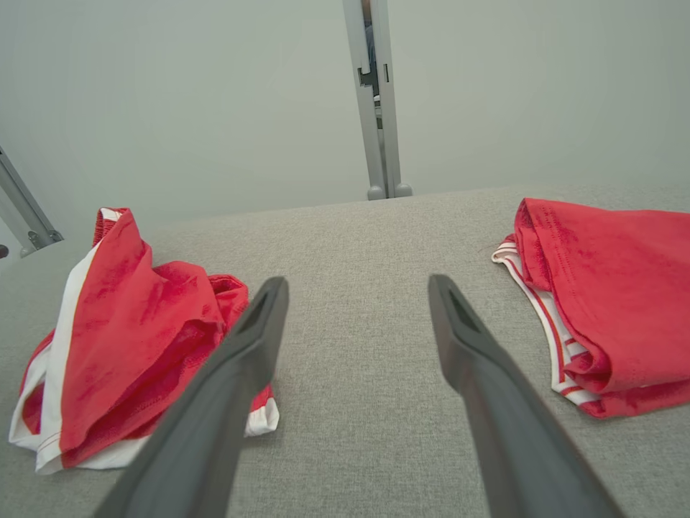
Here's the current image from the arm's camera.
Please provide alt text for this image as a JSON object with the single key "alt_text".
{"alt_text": "Two open grey gripper fingers over a grey surface, with a crumpled red and white cloth on the left, a folded red and white cloth on the right, and pale panels behind."}
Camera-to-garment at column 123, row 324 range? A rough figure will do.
266 mm from the camera.
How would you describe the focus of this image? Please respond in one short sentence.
The fabric items and the surface are reasonably sharp, whereas the gripper fingers in the foreground are blurred.
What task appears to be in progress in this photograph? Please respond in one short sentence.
The gripper appears to be engaged in handling or folding red and white fabric items on a grey surface.
